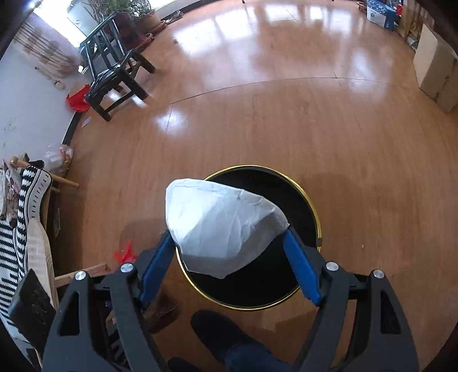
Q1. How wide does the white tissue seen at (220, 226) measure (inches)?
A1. around 2.5 inches

